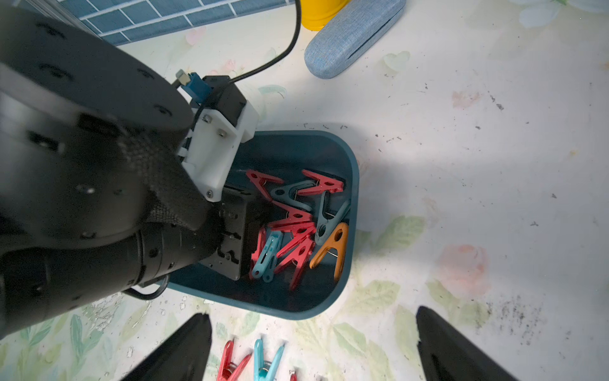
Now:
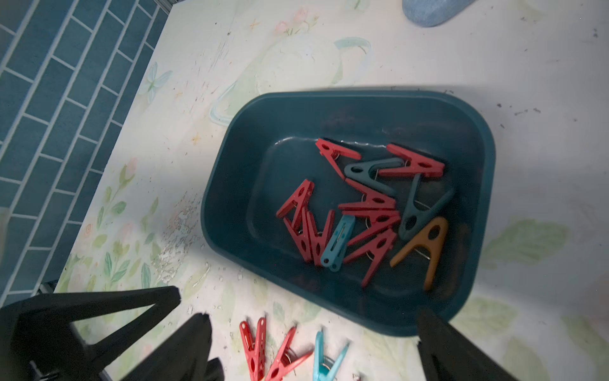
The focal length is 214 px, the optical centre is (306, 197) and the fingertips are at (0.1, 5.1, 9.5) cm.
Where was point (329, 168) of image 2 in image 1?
[258, 194]
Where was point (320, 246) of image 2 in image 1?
[253, 261]
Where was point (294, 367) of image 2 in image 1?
[235, 378]
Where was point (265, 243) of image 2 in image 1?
[206, 268]
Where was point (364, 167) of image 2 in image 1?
[285, 189]
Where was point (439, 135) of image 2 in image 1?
[334, 161]
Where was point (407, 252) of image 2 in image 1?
[320, 254]
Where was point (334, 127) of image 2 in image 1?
[260, 159]
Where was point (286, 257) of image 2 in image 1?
[225, 278]
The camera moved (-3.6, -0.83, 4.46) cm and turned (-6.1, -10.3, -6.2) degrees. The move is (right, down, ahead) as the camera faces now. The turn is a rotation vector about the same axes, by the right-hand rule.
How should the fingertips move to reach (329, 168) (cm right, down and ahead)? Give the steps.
In image 1: (258, 194)
Lens distortion: small
Without the rotation = (258, 194) rotated by (6.1, 10.3, 6.2) degrees = (299, 168)
Disparity in x = 299 - 329 = -30 px
Pixels from centre = 299 - 306 = -7 px
Depth = (focal length × move right - pixels from centre × move ahead) / disparity = (214 × (-3.6) - (-7) × 4.46) / (-30) = (-770.4 - (-31.22)) / (-30) = -739.18 / (-30) = 24.6 cm
Right of the camera ≈ 2.6 cm
Down from the camera ≈ -3.0 cm
Offset = (right, down, depth) - fingertips = (2.6, -3.0, 24.6) - (0.1, 5.1, 9.5) = (2.5, -8.1, 15.1) cm
Between the fingers? no
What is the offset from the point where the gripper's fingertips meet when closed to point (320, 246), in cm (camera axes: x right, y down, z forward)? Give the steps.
In image 1: (253, 261)
Lens distortion: small
Without the rotation = (253, 261) rotated by (6.1, 10.3, 6.2) degrees = (288, 232)
Disparity in x = 288 - 320 = -32 px
Pixels from centre = 288 - 306 = -18 px
Depth = (focal length × move right - pixels from centre × move ahead) / disparity = (214 × (-3.6) - (-18) × 4.46) / (-32) = (-770.4 - (-80.28)) / (-32) = -690.12 / (-32) = 21.6 cm
Right of the camera ≈ 1.3 cm
Down from the camera ≈ 4.6 cm
Offset = (right, down, depth) - fingertips = (1.3, 4.6, 21.6) - (0.1, 5.1, 9.5) = (1.2, -0.5, 12.1) cm
Between the fingers? no
